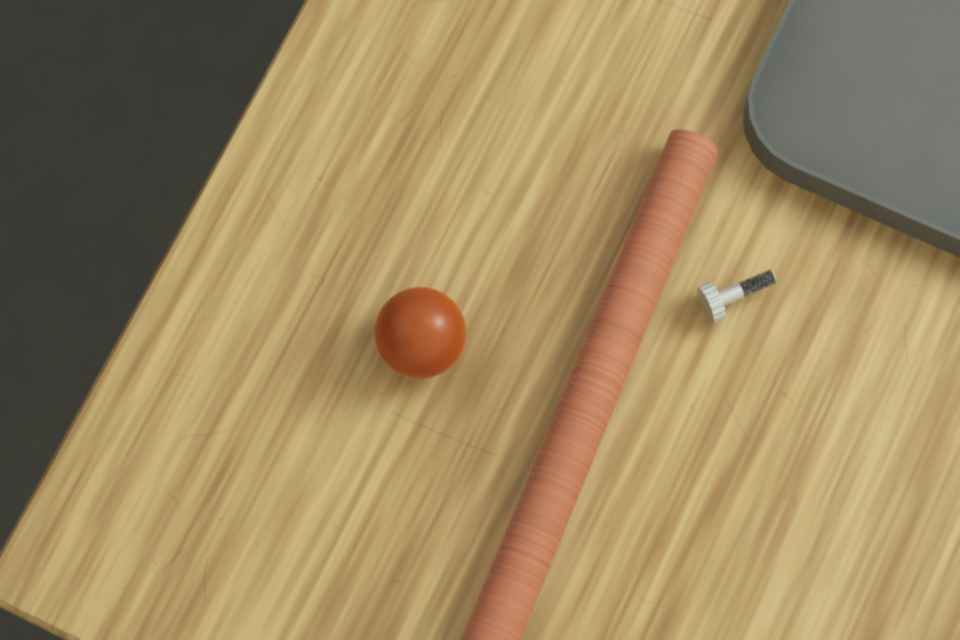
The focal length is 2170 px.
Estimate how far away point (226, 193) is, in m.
1.049
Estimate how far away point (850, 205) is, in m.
1.044
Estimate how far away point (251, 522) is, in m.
1.004
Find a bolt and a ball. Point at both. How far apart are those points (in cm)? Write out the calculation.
Bolt: pixel (730, 294), depth ≈ 102.2 cm
Ball: pixel (420, 332), depth ≈ 98.6 cm
Gap across the image ≈ 14.6 cm
Depth gap = 102.2 - 98.6 = 3.6 cm
Distance = √(gap across the image² + depth gap²) = √(14.6² + 3.6²) = 15.0 cm
